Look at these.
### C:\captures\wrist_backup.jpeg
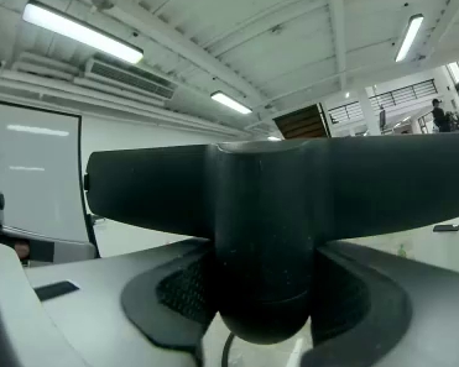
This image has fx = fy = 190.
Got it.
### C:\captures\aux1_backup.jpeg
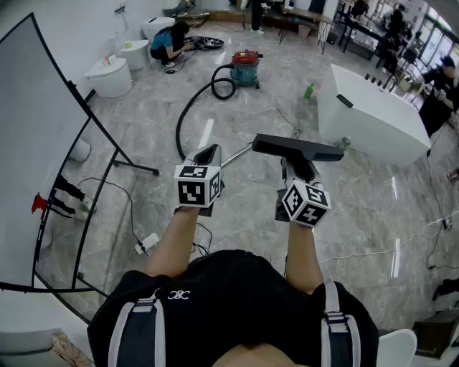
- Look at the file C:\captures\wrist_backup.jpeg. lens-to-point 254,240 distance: 0.08 meters
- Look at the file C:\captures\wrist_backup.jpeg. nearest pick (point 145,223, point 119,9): Point 145,223
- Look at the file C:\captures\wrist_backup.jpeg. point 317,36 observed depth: 1.83 meters
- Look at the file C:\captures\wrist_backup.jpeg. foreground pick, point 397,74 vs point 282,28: Point 282,28
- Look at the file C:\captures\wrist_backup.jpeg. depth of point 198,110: 3.77 meters
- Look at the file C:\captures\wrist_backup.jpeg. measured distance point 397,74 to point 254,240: 4.81 meters
